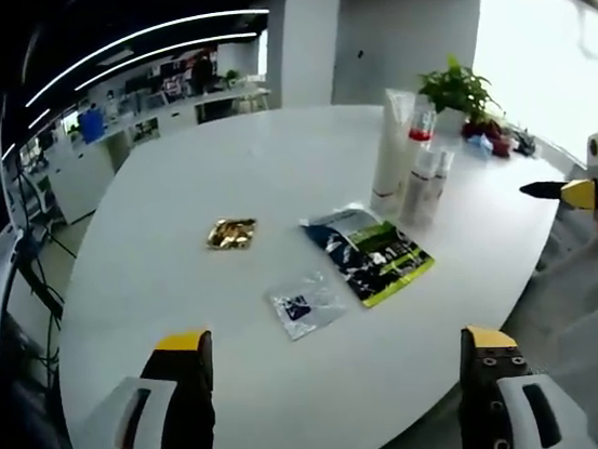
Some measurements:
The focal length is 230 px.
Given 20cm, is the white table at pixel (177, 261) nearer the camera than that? no
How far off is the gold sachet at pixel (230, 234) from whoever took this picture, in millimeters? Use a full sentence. In camera coordinates, the gold sachet at pixel (230, 234) has a depth of 313mm.
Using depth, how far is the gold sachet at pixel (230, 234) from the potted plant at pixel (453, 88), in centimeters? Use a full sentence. The Euclidean distance from the gold sachet at pixel (230, 234) to the potted plant at pixel (453, 88) measures 103.8cm.
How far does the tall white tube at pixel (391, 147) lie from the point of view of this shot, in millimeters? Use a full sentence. The tall white tube at pixel (391, 147) sits 271mm from the camera.
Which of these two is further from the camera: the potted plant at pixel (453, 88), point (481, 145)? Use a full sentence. When the potted plant at pixel (453, 88) and point (481, 145) are compared by camera distance, the farther is the potted plant at pixel (453, 88).
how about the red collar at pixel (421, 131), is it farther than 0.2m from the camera yes
